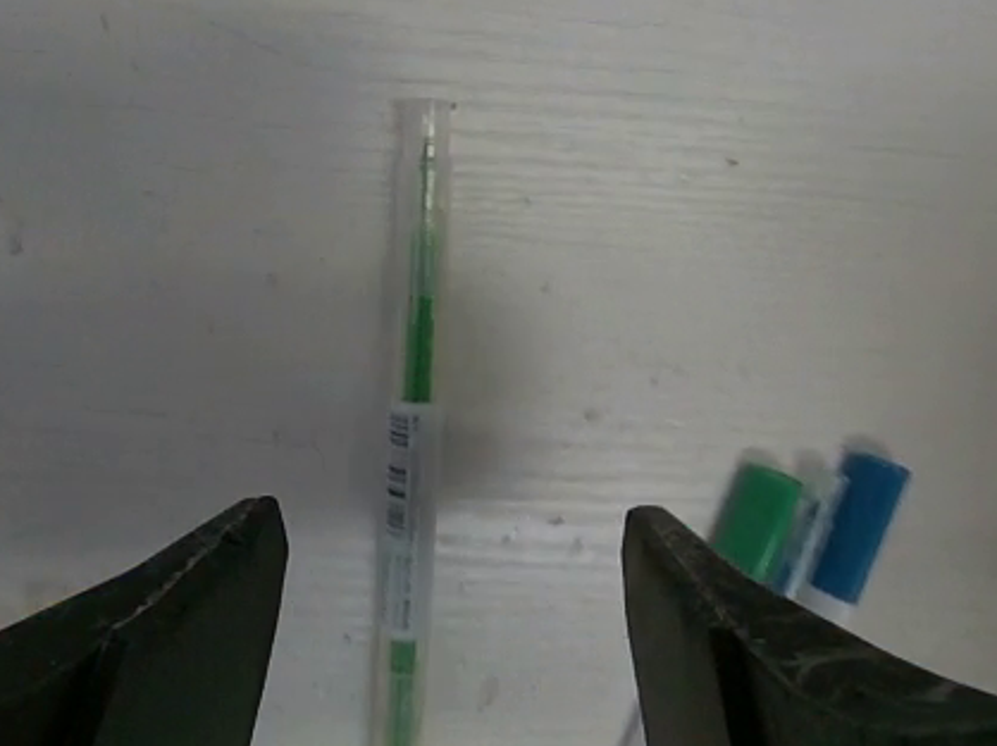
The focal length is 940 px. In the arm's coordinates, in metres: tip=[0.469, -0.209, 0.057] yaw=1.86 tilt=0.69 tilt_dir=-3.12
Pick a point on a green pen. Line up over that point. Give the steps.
Green pen: at (409, 542)
Going straight down, the gripper lands at: (416, 460)
Error right in the picture ≈ -0.002 m
Error up in the picture ≈ -0.017 m
Picture right, in the arm's axes = (cos(yaw), sin(yaw)) = (cos(1.86), sin(1.86)) = (-0.285, 0.958)
Picture up, in the arm's axes = (-sin(yaw), cos(yaw)) = (-0.958, -0.285)
Move = error right × picture right + error up × picture up = -0.002 × (-0.285, 0.958) + (-0.017) × (-0.958, -0.285) = (0.017, 0.003) m
New position = tip + move = (0.469, -0.209) + (0.017, 0.003) = (0.486, -0.206) m
Distance to move = √(0.017² + 0.003²) = 0.017 m
Lined up to begin with (within 0.02 m)? 0.017 < 0.02, so yes
